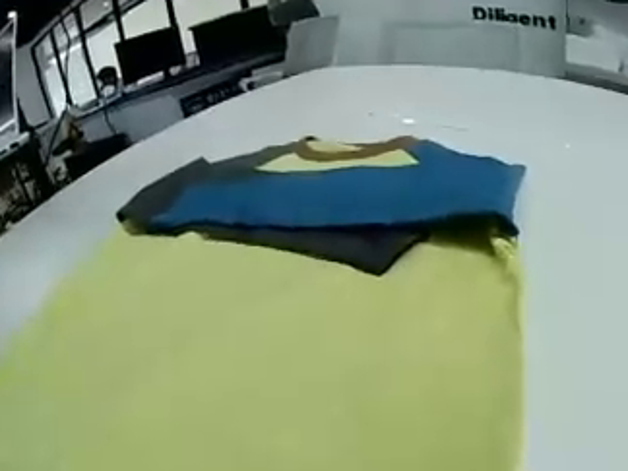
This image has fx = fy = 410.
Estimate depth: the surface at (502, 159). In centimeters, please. The distance between the lens and the surface at (502, 159) is 37.0 centimeters.
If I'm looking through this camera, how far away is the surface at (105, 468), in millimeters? The camera is separated from the surface at (105, 468) by 149 millimeters.
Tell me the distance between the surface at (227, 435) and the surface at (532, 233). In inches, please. From the surface at (227, 435) to the surface at (532, 233) it is 8.9 inches.
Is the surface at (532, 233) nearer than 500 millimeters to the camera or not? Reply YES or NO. YES
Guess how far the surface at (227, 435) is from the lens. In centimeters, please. Relative to the camera, the surface at (227, 435) sits at a depth of 15.6 centimeters.
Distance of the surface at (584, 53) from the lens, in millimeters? The camera is separated from the surface at (584, 53) by 1531 millimeters.
